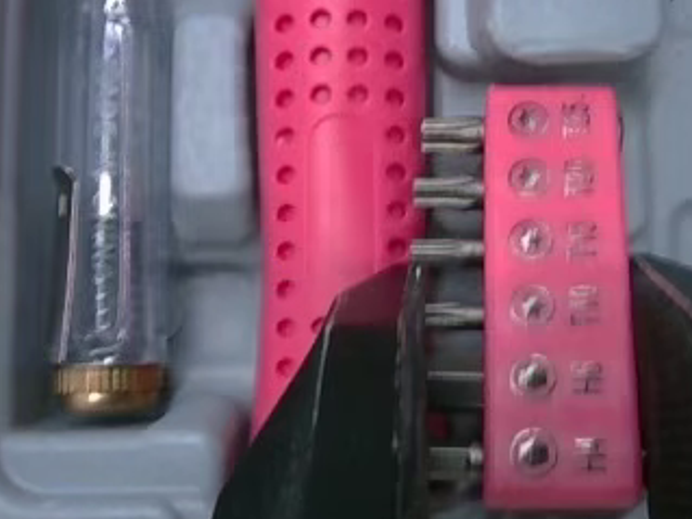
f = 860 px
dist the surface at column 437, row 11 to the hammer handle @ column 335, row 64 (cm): 1.6
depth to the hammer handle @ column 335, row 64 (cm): 10.1
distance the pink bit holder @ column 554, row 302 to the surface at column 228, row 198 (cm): 4.6
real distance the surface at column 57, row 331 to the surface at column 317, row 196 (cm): 3.5
